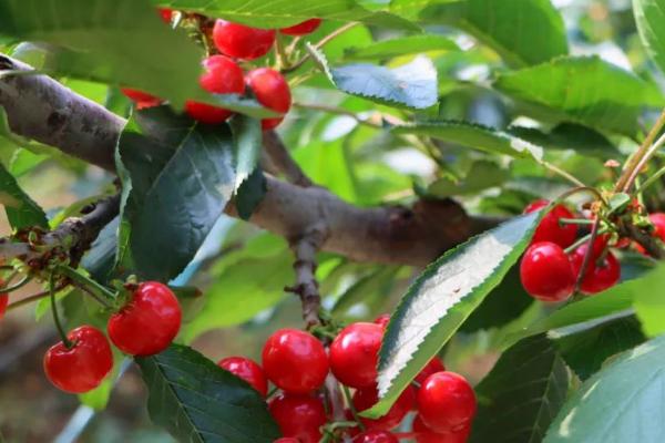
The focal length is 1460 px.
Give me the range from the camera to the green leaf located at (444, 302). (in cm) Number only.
41.5

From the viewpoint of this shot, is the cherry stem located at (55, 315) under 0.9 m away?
Yep

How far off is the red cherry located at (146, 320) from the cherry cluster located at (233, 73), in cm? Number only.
8.7

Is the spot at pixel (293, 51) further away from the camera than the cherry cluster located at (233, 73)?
Yep

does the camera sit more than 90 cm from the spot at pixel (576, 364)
Nope

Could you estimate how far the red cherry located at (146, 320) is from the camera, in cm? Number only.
42.6

